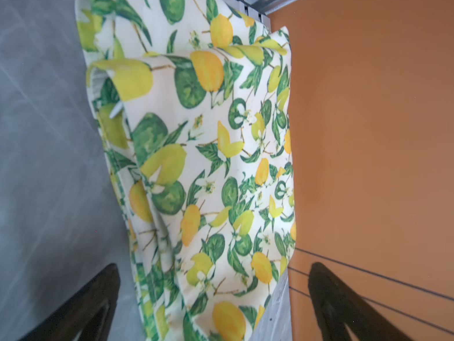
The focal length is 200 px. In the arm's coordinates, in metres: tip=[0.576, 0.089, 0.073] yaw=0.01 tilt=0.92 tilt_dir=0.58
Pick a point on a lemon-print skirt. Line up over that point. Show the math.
Lemon-print skirt: pixel (209, 173)
Going straight down, the gripper lands at: (178, 256)
Gap right in the image ≈ 0.023 m
Gap up in the image ≈ 0.044 m
Image right, in the arm's axes = (cos(yaw), sin(yaw)) = (cos(0.01), sin(0.01)) = (1.000, 0.010)
Image up, in the arm's axes = (-sin(yaw), cos(yaw)) = (-0.010, 1.000)
Move = gap right × image right + gap up × image up = 0.023 × (1.000, 0.010) + 0.044 × (-0.010, 1.000) = (0.023, 0.044) m
Target = tip + move = (0.576, 0.089) + (0.023, 0.044) = (0.599, 0.133) m
Length of the move = √(0.023² + 0.044²) = 0.050 m
Lined up before moving (within 0.02 m)? 0.050 ≥ 0.02, so no
